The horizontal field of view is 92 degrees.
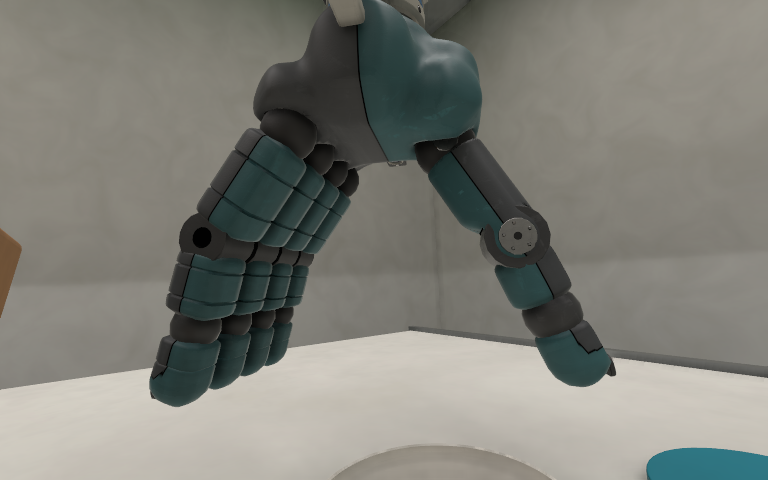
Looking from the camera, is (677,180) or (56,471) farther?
(677,180)

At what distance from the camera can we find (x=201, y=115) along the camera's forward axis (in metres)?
3.172

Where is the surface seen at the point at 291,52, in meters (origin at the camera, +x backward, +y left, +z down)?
(-3.730, 0.935, -1.896)

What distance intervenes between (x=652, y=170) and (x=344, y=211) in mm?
3154

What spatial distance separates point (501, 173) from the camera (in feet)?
0.628

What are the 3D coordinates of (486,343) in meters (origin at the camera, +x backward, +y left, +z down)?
(-0.741, -0.206, 0.208)

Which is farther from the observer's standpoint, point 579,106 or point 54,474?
point 579,106

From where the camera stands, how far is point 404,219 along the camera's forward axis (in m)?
4.307

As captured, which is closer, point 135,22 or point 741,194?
point 741,194

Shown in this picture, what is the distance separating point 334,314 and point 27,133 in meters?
2.689

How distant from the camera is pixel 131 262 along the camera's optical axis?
276.8 cm

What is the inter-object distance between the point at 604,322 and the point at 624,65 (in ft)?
6.577

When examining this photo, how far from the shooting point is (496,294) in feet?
12.407

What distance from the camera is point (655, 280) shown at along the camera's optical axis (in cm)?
264.4

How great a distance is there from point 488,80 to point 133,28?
3276 mm

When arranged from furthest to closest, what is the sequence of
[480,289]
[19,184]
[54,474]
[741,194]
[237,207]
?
[480,289]
[19,184]
[741,194]
[54,474]
[237,207]

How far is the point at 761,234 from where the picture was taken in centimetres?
220.6

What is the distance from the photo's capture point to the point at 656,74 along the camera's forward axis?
2673 mm

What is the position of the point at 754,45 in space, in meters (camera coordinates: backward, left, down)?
(-2.253, -2.263, -1.188)

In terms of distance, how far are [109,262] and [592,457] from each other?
3.245 m

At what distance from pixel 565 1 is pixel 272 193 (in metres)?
4.072

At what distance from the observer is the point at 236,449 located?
30.6 cm

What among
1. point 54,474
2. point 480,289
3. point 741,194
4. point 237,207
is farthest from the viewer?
point 480,289
